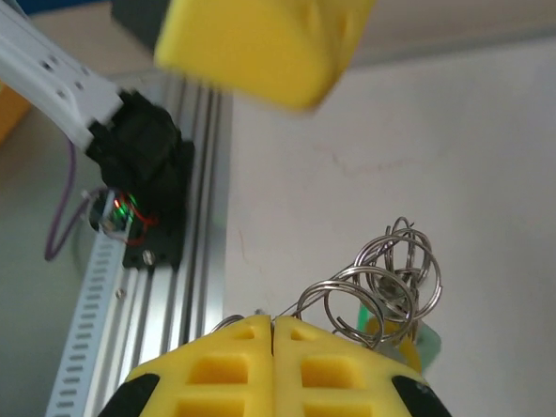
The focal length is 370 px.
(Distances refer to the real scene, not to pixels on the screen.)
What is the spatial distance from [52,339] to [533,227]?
52.9cm

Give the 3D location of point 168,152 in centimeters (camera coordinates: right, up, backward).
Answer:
(-11.8, 6.0, -39.5)

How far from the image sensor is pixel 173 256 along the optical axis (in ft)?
1.39

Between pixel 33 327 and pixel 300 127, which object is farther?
pixel 300 127

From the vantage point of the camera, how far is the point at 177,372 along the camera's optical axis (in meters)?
0.07

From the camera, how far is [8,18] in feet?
1.02

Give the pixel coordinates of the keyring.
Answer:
(351, 275)

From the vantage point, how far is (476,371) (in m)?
0.32

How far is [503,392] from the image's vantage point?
0.31 m

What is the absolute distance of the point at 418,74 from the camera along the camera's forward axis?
0.55m

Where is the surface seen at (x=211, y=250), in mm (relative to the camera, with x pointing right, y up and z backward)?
(-78, -49, -434)

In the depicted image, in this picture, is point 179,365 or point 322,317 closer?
point 179,365

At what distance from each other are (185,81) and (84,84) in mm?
302

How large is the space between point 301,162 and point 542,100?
1.071 ft

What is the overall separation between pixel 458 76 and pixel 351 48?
0.54m

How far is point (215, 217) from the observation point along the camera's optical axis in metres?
0.46

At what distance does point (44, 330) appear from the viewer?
0.40 metres

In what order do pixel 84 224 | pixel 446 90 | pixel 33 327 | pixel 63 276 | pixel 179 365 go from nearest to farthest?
pixel 179 365 → pixel 33 327 → pixel 63 276 → pixel 84 224 → pixel 446 90
